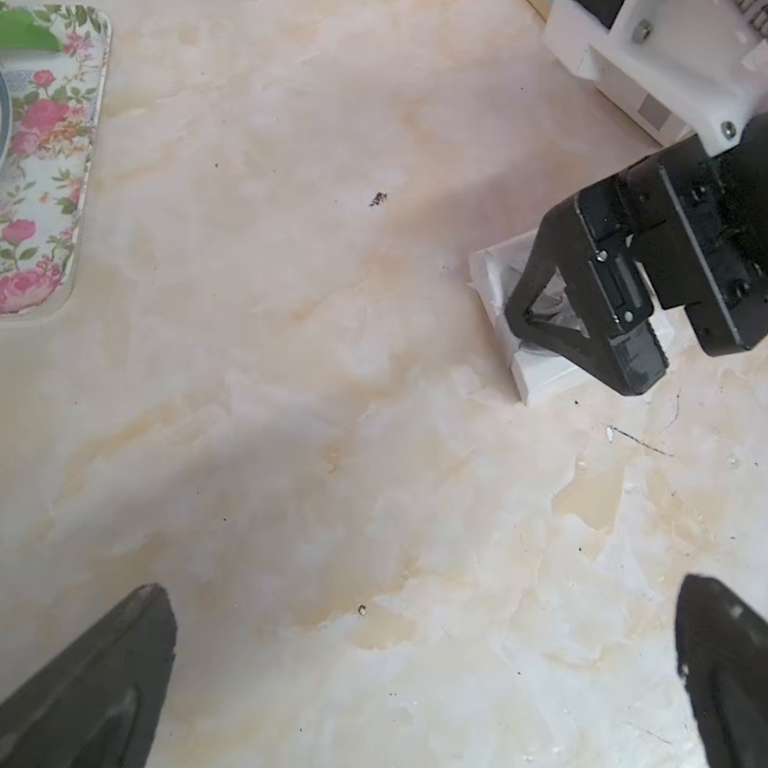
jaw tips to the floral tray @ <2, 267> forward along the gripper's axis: 19.0 cm
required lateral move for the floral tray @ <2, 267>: Left
